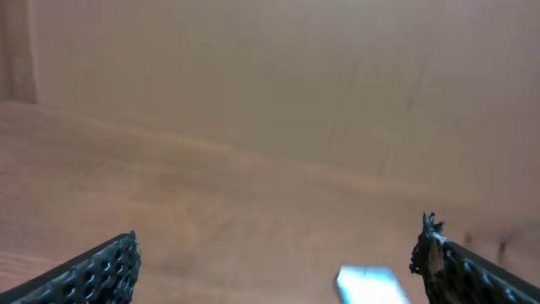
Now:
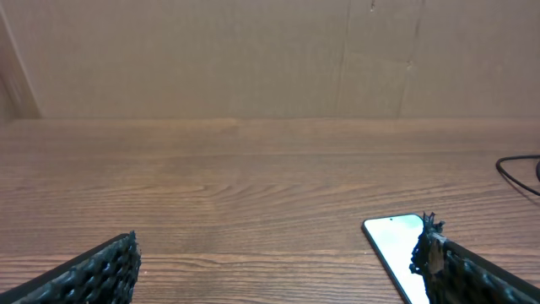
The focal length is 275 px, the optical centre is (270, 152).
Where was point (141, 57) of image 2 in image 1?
[152, 70]
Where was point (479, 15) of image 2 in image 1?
[464, 98]
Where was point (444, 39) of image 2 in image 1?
[432, 112]
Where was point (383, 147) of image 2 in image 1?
[364, 200]
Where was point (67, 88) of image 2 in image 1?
[70, 83]
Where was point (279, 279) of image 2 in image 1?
out of view
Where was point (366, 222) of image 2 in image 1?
[340, 273]
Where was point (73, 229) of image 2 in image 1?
[50, 230]
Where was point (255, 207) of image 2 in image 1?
[236, 239]
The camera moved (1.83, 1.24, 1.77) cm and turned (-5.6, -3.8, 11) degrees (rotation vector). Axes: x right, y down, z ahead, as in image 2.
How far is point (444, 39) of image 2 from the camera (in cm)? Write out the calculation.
In image 1: (432, 112)
Lens distortion: small
With the camera's turn undone = (432, 112) rotated by (5.6, 3.8, -11) degrees = (448, 47)
Shift in y = 47 - 39 = 8 px, too small to triangulate
Estimated depth ≈ 55.4 cm
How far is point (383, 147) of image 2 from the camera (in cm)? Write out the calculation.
In image 1: (364, 200)
Lens distortion: small
With the camera's turn undone = (364, 200) rotated by (5.6, 3.8, -11) degrees = (389, 153)
Shift in x = 389 - 383 = 6 px, too small to triangulate
Estimated depth ≈ 50.6 cm
